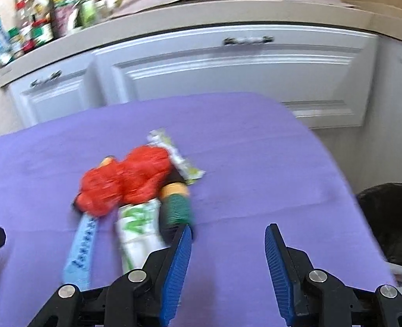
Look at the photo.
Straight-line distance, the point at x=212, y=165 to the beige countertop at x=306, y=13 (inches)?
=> 20.6 inches
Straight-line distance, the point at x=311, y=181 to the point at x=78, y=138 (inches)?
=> 13.3 inches
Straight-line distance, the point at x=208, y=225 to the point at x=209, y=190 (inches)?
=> 1.6 inches
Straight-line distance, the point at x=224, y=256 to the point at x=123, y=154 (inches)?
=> 7.4 inches
